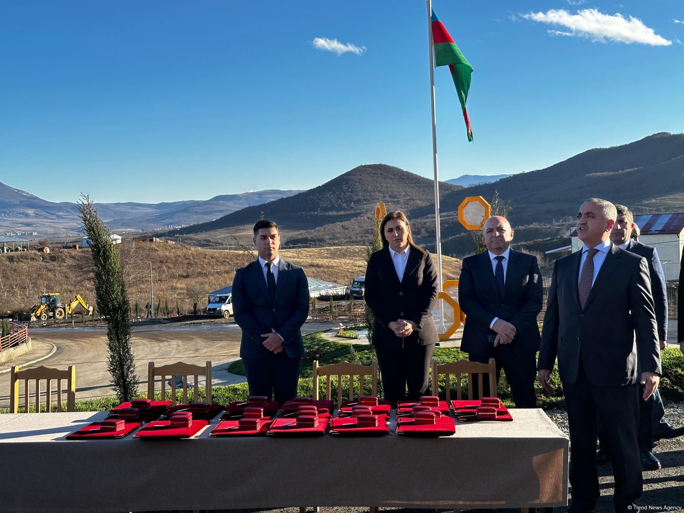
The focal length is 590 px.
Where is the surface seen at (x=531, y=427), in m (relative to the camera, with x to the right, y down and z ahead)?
(0.97, 0.88, 3.06)

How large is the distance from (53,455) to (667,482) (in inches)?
155

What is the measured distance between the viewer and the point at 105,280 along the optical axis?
6754mm

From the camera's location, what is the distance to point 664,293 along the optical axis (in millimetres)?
4492

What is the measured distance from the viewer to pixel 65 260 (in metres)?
52.2

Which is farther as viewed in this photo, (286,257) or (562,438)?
(286,257)

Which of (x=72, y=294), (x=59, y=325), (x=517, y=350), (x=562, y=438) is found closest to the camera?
(x=562, y=438)

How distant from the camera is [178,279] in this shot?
4703 cm

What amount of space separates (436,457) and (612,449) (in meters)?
1.35

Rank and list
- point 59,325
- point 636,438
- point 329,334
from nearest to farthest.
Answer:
point 636,438
point 329,334
point 59,325

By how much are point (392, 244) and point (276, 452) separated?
7.11ft

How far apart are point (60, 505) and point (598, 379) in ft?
9.72

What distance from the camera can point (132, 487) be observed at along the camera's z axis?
2.88 m

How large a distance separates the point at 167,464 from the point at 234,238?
5658 millimetres

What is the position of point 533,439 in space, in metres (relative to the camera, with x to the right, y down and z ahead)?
(0.92, 0.88, 2.85)

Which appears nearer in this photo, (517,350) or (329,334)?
(517,350)

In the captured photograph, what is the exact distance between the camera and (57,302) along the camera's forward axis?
31.6 m

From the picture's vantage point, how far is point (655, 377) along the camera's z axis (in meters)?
3.40

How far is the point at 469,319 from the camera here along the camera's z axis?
15.4ft

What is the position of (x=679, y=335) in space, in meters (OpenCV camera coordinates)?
(2.22, 0.52, 3.90)

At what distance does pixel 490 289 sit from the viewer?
4660mm

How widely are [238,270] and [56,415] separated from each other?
176cm
